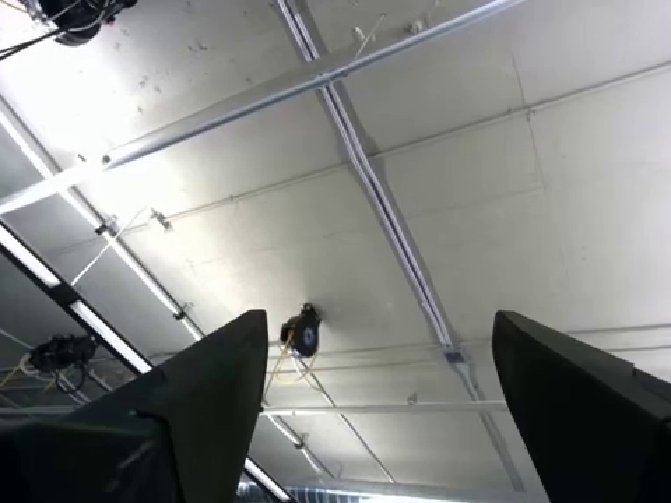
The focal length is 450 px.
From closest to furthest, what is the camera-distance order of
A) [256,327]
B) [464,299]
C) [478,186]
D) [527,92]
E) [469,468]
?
[256,327], [527,92], [478,186], [464,299], [469,468]

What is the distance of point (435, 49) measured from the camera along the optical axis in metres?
1.76

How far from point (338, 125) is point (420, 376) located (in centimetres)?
178.7

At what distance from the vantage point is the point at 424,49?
5.820 ft

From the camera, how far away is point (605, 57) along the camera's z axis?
1605 millimetres

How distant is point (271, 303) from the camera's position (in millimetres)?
2958

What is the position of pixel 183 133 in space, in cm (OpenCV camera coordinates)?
(-69.7, -54.4, 210.7)

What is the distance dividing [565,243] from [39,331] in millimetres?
3857

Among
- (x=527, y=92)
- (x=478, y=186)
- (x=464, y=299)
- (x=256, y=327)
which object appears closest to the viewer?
(x=256, y=327)

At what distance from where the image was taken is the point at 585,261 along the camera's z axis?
2109mm

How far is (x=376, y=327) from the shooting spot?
2825 millimetres

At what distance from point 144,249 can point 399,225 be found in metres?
1.72

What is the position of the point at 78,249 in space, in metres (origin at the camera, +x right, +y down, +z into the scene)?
(-1.749, -0.014, 3.125)

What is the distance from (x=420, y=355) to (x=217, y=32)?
208.8cm

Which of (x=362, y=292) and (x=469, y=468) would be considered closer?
(x=362, y=292)

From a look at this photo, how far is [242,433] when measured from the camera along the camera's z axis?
0.283 feet

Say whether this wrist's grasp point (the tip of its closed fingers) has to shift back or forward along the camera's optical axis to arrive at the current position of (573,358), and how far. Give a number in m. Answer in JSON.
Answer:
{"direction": "back", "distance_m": 0.031}

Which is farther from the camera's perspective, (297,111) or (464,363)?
(464,363)

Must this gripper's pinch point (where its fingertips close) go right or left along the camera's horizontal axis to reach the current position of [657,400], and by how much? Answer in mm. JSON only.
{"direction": "right", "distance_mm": 33}

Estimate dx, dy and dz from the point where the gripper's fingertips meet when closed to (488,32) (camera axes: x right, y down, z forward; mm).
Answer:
(559, -837, 1561)

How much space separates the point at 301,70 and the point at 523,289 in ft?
5.03

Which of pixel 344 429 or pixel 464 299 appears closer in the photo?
pixel 464 299

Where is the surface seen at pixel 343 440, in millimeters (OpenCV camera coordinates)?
(66, 1595, 3787)

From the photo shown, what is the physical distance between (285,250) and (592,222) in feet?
5.19

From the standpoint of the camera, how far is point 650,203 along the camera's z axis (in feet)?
6.09

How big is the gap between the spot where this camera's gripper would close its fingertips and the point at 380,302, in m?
2.59

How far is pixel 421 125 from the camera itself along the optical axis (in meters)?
1.96
